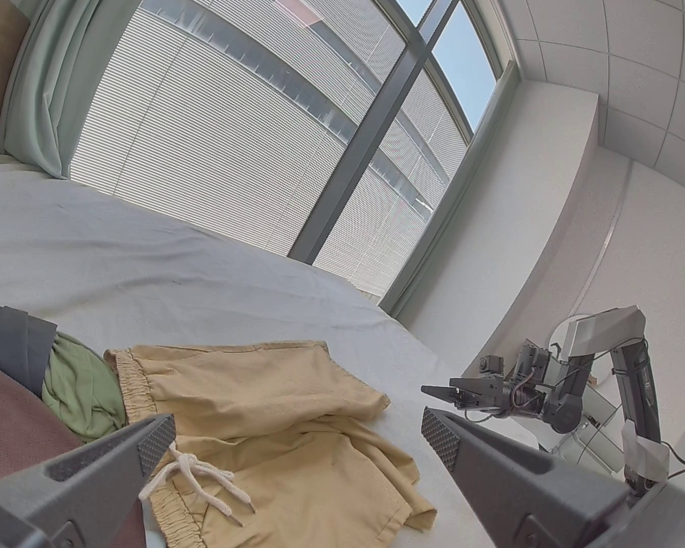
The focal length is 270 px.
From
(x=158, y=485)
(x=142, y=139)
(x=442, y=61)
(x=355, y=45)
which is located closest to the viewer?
(x=158, y=485)

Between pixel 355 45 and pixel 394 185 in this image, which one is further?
pixel 394 185

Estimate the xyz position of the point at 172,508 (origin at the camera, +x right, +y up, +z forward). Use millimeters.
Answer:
(-129, -194, 139)

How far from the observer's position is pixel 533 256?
5.990 ft

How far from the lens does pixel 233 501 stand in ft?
0.604

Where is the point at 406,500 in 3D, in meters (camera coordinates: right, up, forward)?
(0.101, -0.304, 0.292)

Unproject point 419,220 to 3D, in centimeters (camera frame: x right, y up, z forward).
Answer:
(63.9, 43.7, 217.7)

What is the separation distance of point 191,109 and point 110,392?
3.743ft

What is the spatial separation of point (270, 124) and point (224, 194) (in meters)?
0.414

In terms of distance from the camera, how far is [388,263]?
214.2 cm

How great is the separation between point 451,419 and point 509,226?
2300 millimetres

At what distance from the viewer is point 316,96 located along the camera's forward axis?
4.118 ft

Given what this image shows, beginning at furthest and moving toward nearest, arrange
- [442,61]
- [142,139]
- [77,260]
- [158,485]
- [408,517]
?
[442,61]
[142,139]
[77,260]
[408,517]
[158,485]

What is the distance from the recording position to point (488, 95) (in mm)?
2105

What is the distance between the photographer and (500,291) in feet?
6.329

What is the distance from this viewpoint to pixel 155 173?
35.29 inches

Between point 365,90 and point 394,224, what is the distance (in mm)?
954

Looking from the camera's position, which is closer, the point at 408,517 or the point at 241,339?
the point at 408,517

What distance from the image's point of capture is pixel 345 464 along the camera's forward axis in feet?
1.044

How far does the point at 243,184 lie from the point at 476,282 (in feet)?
5.962

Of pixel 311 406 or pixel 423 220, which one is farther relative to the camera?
pixel 423 220

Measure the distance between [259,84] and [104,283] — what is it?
1138 mm

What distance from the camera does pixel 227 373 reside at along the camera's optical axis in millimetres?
351
